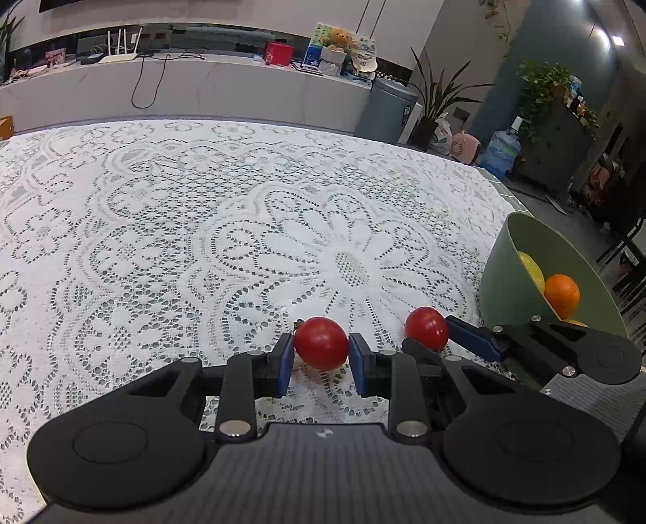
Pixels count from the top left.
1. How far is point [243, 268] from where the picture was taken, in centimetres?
21.5
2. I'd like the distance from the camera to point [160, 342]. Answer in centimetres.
15.6
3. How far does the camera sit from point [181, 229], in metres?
0.224
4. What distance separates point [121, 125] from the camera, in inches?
12.5
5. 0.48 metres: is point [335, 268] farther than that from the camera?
no
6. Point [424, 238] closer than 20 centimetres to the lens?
no
